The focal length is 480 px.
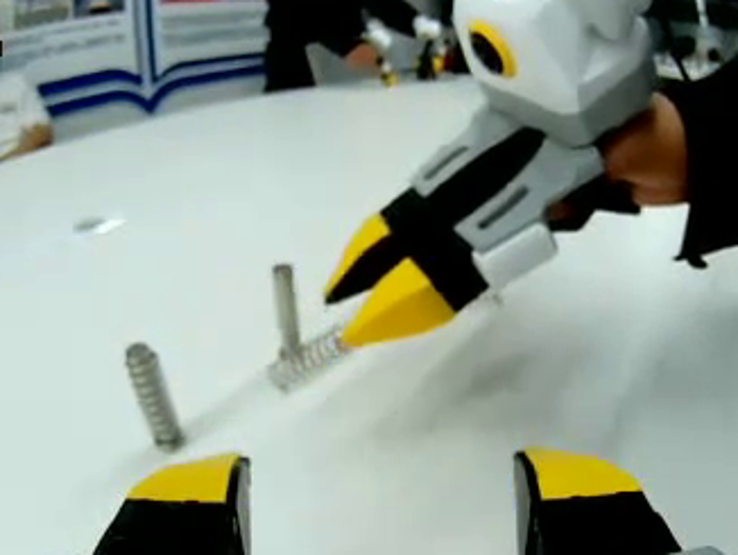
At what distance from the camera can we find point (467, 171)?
21.8cm

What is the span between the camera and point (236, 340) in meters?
0.290

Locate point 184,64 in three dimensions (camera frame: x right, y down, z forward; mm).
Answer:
(-942, -1058, 2128)

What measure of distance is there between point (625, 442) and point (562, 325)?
0.105 metres

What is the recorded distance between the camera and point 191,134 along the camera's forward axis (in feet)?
2.736

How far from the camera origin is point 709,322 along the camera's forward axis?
27.8cm

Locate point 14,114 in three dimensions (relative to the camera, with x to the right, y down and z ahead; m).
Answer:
(-1.291, -0.554, 1.316)

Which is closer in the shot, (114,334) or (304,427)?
(304,427)

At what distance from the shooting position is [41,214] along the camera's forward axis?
1.610ft

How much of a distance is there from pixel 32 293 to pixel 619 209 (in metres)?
0.437

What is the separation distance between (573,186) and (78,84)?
88.77 inches

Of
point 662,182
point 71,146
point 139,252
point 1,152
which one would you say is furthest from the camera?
point 1,152

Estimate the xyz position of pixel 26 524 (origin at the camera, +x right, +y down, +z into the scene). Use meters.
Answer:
(-0.156, 0.118, 0.157)

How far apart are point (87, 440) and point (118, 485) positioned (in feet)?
0.126

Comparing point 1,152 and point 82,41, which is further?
point 82,41

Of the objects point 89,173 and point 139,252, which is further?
point 89,173

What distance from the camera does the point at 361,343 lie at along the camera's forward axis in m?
0.207

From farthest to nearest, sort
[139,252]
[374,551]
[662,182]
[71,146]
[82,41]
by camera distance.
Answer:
1. [82,41]
2. [71,146]
3. [139,252]
4. [662,182]
5. [374,551]

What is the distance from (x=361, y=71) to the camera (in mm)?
1541

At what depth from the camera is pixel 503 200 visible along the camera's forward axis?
186 millimetres

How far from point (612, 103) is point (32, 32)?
222.9 centimetres

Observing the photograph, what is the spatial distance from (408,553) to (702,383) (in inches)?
7.66

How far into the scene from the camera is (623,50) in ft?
0.495
